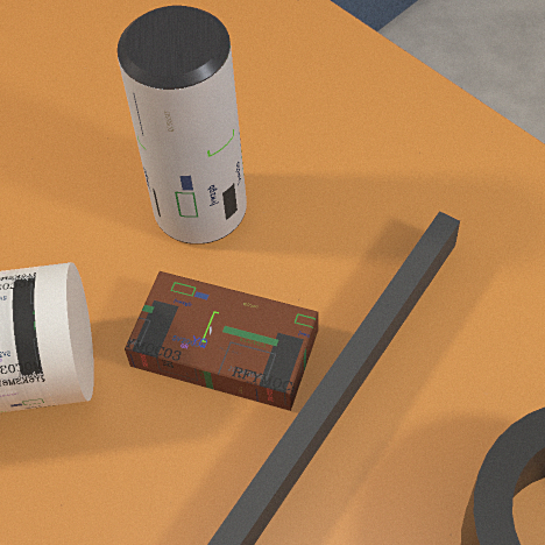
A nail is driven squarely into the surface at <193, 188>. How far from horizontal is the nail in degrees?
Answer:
0 degrees
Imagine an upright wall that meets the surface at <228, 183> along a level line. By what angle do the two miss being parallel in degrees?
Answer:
0 degrees
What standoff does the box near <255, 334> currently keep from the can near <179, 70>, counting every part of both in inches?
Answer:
1.2 inches
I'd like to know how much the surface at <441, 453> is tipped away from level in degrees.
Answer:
0 degrees
